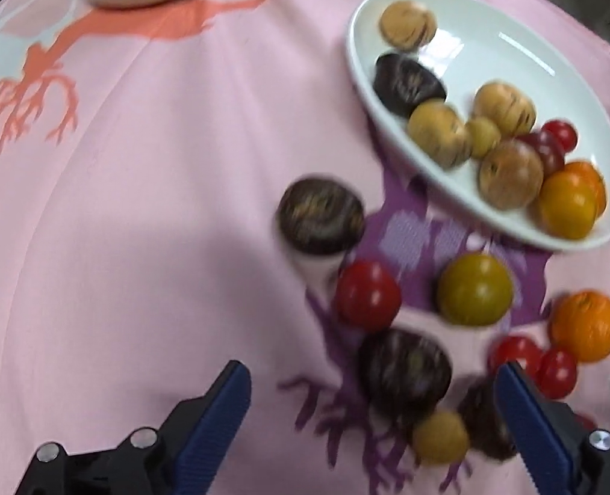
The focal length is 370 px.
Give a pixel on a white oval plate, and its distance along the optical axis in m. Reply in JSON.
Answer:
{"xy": [529, 57], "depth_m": 0.271}

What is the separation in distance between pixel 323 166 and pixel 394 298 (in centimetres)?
8.5

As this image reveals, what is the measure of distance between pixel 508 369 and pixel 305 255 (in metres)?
0.107

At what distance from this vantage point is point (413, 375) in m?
0.150

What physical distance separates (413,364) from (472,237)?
3.58 inches

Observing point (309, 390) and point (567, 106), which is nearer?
point (309, 390)

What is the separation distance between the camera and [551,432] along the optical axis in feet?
0.216

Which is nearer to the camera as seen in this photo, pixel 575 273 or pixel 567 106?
pixel 575 273

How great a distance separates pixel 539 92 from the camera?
0.877 ft

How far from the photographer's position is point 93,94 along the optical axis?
0.193 m

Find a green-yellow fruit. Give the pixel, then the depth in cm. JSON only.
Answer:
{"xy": [473, 289], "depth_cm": 16.0}

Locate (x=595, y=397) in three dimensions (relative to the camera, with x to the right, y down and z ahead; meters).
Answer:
(0.193, 0.103, 0.179)

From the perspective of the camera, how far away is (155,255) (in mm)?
169

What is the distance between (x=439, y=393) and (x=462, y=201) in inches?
3.75

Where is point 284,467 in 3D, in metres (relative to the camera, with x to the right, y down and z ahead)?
(-0.013, 0.098, 0.146)

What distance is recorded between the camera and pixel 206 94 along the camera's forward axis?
20.4 centimetres

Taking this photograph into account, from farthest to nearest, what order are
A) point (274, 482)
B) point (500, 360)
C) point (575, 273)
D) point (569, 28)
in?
point (569, 28)
point (575, 273)
point (500, 360)
point (274, 482)

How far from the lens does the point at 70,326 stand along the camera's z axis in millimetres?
149

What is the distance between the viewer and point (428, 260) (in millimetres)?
193
